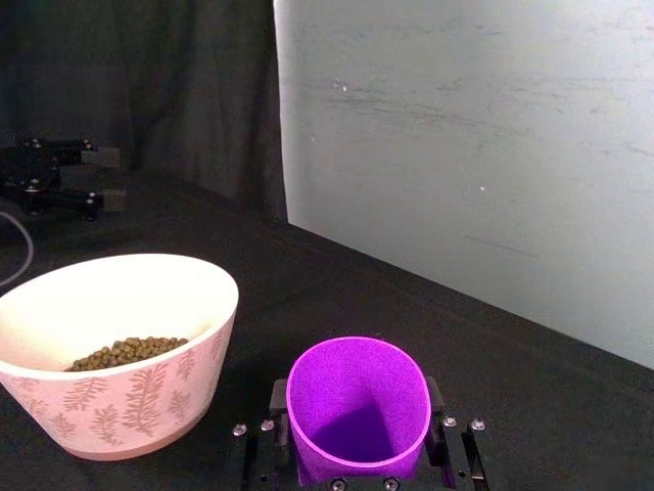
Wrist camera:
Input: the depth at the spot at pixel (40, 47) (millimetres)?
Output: 679 millimetres
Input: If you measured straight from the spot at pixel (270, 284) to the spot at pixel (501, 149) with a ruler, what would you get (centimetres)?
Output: 44.8 centimetres
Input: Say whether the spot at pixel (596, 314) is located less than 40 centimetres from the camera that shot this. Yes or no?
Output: No
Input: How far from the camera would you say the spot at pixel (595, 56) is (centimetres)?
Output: 53.0 centimetres
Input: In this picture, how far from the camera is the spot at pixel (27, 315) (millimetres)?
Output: 235 millimetres
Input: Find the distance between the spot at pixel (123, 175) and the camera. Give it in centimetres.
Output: 80.0 centimetres
